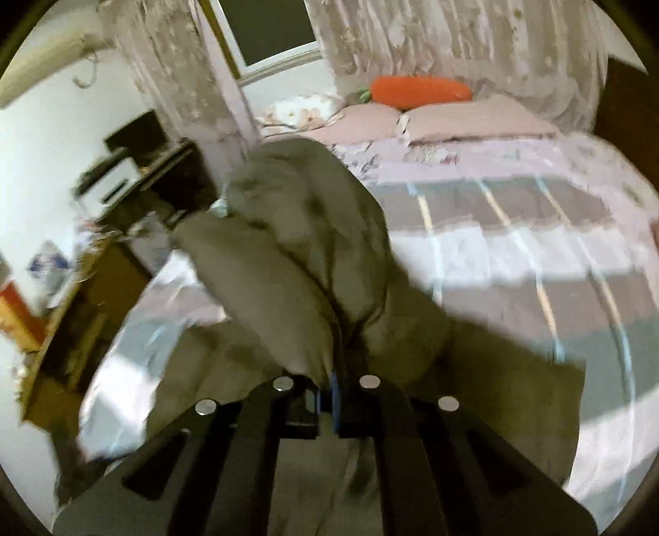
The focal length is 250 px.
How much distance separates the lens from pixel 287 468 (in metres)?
0.185

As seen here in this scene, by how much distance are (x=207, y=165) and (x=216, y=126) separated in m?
0.378

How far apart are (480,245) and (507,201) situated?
0.193 metres

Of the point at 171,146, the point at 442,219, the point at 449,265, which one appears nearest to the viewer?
the point at 449,265

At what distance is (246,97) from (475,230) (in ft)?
4.775

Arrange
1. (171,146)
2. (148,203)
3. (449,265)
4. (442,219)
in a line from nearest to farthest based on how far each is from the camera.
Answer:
(449,265) < (442,219) < (148,203) < (171,146)

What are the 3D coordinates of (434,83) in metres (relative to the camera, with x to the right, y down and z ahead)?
(0.494, -0.851, 0.852)

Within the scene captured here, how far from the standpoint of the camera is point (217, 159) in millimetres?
1362

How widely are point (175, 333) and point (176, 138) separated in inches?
67.65

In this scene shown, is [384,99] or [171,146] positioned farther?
[171,146]

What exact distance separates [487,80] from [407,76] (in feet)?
1.359

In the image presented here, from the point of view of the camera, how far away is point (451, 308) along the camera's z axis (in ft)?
1.198

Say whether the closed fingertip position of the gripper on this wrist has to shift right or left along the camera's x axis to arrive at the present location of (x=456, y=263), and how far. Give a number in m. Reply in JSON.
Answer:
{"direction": "right", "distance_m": 0.236}

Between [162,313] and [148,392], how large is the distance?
0.220 metres

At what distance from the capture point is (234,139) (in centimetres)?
135.3

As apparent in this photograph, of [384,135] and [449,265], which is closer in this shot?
[449,265]

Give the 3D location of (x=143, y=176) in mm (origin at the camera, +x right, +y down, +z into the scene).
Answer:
(-1094, -555, 1149)

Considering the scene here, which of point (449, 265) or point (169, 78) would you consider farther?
point (169, 78)

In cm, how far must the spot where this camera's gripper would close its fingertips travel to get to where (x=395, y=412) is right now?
6.8

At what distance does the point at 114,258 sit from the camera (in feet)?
3.218

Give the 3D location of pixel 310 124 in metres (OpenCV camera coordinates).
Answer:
(-0.065, -0.601, 0.935)

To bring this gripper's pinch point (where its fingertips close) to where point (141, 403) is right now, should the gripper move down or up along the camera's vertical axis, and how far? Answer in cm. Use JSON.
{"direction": "down", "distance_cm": 25.4}

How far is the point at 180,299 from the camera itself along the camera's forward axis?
570 mm

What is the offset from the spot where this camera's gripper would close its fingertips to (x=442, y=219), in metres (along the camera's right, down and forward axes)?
(0.251, -0.143, 0.374)

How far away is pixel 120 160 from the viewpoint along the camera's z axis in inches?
39.43

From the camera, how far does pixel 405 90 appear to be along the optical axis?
901mm

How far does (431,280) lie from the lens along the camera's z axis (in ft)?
1.359
